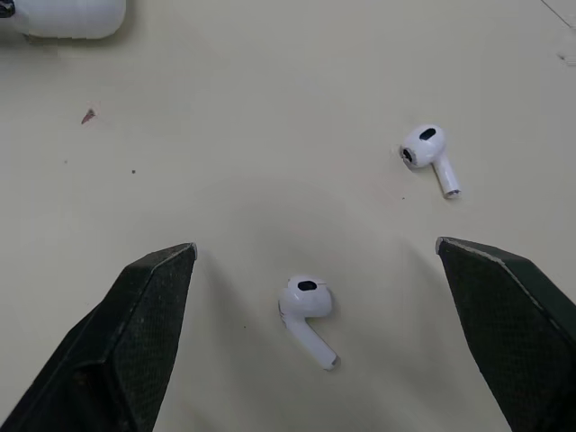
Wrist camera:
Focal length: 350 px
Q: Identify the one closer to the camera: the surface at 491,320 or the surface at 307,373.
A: surface at 491,320
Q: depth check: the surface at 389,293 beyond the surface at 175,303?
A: Yep
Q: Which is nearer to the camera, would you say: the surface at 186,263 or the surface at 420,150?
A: surface at 186,263
